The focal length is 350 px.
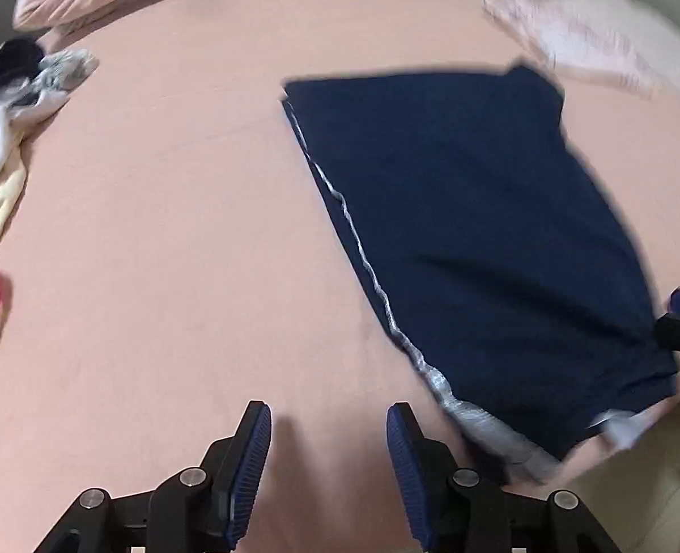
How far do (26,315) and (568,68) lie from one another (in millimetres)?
658

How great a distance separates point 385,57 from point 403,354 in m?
0.33

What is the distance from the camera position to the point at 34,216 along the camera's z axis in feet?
0.74

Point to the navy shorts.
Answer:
(478, 227)

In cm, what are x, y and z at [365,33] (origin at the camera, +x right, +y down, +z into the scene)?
(3.5, -31.3, 36.7)

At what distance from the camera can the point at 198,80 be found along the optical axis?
1.060 feet

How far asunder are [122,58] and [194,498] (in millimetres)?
580

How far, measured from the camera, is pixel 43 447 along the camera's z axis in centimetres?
14.9

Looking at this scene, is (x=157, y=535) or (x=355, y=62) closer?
(x=157, y=535)

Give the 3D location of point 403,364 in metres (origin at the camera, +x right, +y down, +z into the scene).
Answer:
(0.034, 0.046, 0.179)

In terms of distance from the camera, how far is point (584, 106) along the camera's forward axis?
30.9cm

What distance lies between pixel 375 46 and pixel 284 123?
0.608 ft

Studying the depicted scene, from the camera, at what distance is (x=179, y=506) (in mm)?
59

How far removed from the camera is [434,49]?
0.34 m

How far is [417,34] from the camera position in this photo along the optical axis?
36.7 cm

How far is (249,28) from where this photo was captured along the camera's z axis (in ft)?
1.30
